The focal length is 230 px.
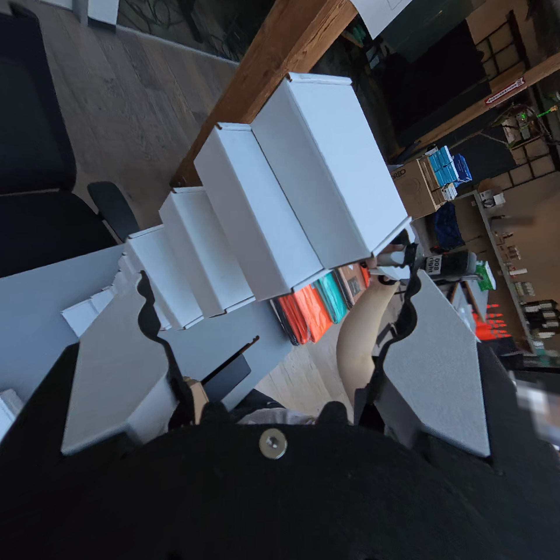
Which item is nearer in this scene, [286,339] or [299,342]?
[299,342]

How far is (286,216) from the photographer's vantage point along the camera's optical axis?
21.8cm

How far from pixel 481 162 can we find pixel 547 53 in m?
1.739

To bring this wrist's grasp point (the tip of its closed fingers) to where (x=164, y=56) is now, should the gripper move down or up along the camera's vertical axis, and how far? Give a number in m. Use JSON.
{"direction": "up", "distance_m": 1.873}

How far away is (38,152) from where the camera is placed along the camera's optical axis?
2.323 feet

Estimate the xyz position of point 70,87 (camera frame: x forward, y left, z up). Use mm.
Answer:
(1479, 1318, 1211)

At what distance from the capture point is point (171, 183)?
68.33 inches

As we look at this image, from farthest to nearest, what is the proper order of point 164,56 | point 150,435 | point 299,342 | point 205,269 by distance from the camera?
point 164,56, point 299,342, point 205,269, point 150,435

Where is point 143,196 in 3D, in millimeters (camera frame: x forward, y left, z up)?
(1620, 940, 578)

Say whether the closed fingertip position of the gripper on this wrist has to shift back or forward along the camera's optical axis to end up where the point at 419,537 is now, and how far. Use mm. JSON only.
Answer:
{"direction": "back", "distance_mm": 114}

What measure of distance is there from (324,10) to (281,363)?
6.783 ft

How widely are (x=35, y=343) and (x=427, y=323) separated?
92.9 cm

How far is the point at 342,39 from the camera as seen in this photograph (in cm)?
365.3

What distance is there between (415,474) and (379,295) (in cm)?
54.8

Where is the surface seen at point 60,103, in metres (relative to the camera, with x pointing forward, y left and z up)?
(1.425, 1.333, 1.069)

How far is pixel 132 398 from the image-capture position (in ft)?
0.206

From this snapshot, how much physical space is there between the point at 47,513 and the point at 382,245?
0.227m

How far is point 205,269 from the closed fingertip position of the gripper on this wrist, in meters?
0.145

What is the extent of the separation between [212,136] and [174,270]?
0.213 meters

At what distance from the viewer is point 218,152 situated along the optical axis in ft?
0.657

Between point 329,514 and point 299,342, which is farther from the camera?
point 299,342

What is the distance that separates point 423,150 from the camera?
4.607 m

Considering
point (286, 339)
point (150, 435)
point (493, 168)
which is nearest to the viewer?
point (150, 435)

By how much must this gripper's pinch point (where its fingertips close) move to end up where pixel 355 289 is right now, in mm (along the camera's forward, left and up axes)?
(1096, -400, -63)

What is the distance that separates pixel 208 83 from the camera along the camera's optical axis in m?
2.235

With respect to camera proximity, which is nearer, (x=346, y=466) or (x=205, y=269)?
(x=346, y=466)

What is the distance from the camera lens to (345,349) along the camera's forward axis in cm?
61.9
